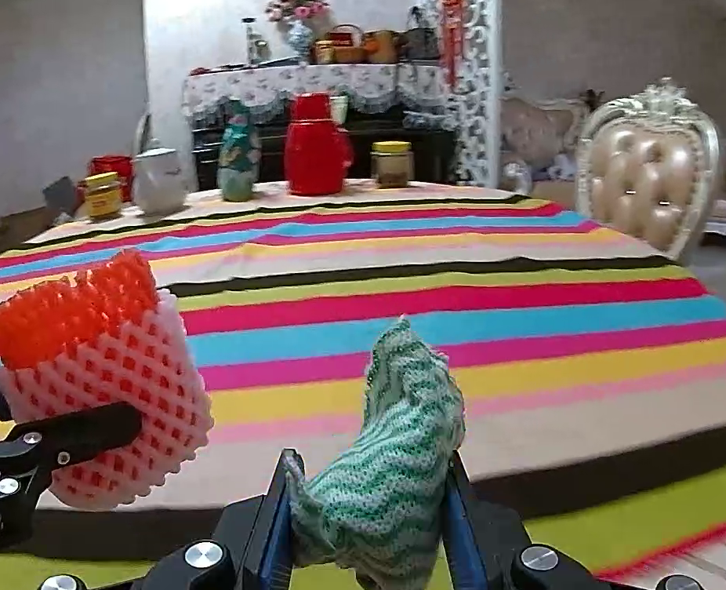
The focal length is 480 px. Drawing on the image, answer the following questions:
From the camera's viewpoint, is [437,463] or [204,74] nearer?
[437,463]

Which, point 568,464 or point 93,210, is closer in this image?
point 568,464

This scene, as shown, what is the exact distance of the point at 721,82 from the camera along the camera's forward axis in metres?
3.81

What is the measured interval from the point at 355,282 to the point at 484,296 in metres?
0.15

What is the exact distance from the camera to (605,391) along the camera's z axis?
0.35 metres

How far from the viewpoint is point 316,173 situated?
3.501 feet

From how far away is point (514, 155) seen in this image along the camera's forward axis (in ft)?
9.99

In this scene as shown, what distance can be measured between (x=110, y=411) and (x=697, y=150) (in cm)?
135.1

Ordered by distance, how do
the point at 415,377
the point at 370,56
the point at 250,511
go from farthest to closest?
the point at 370,56 > the point at 415,377 > the point at 250,511

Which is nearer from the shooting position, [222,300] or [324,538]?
[324,538]

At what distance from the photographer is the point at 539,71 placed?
3.35m

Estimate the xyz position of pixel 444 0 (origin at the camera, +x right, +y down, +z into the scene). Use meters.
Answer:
(0.498, -1.853, 2.586)

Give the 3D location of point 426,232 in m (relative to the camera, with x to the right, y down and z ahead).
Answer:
(0.103, -0.103, 0.784)

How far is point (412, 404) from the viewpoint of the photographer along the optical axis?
0.11 metres

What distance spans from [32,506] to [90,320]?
75 mm

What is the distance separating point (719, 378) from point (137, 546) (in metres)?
0.49

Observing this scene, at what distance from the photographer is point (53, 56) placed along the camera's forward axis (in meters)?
3.15

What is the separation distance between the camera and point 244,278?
611 millimetres

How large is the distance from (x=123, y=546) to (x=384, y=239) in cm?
59.7

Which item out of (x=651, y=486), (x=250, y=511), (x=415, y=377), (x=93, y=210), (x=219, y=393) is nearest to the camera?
(x=250, y=511)

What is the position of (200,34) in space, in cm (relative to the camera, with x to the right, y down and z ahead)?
(-101.4, -166.9, 262.1)

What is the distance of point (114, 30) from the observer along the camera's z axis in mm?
3206

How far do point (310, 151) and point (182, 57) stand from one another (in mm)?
2222
